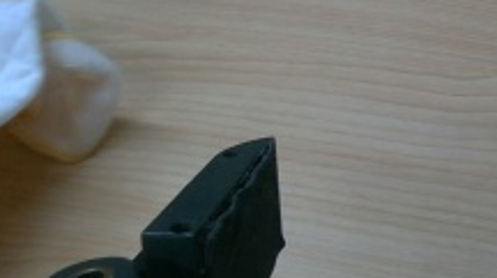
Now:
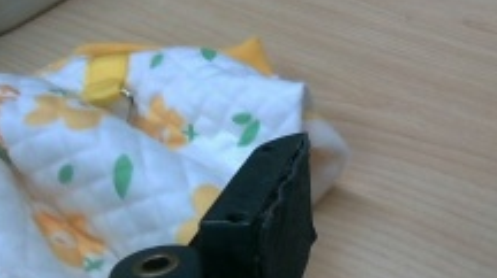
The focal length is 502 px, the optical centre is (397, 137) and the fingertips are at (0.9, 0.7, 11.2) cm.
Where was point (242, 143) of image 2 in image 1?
out of view
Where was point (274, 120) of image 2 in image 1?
[6, 41]
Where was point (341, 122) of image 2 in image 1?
[140, 59]
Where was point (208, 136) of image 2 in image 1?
out of view
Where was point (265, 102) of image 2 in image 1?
out of view
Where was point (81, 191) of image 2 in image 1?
out of view
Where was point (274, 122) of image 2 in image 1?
[6, 44]
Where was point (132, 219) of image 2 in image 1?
out of view
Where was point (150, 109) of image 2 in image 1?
out of view
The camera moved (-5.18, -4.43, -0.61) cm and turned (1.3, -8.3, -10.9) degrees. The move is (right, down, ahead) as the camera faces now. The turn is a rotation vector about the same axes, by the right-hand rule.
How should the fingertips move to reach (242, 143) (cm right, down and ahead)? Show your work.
In image 1: out of view, so can't triangulate
Depth by eye: about 19.5 cm
Right of the camera = (x - centre x) * depth / focal length = (242 - 397) * 19.5 / 502 = -6.0 cm
Down from the camera = (y - centre y) * depth / focal length = (143 - 137) * 19.5 / 502 = 0.2 cm
From the fingertips = (right, down, depth) - fingertips = (-6.0, 0.2, 19.5) - (0.9, 0.7, 11.2) = (-6.9, -0.5, 8.3) cm
Between the fingers? no
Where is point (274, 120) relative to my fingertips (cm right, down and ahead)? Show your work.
In image 1: (6, 41)
Lens distortion: small
Corrected for the turn = (6, 41) rotated by (-1.3, 8.3, 10.9) degrees = (134, 2)
Parallax in x = 134 - 274 = -140 px
Pixels from centre = 134 - 397 = -263 px
Depth = (focal length * move right - pixels from centre * move ahead) / parallax = (502 * (-5.18) - (-263) * (-0.61)) / (-140) = (-2600.36 - 160.43) / (-140) = -2760.79 / (-140) = 19.7 cm
Right of the camera = (x - centre x) * depth / focal length = (274 - 397) * 19.7 / 502 = -4.8 cm
Down from the camera = (y - centre y) * depth / focal length = (120 - 137) * 19.7 / 502 = -0.7 cm
From the fingertips = (right, down, depth) - fingertips = (-4.8, -0.7, 19.7) - (0.9, 0.7, 11.2) = (-5.7, -1.4, 8.5) cm
Between the fingers? no
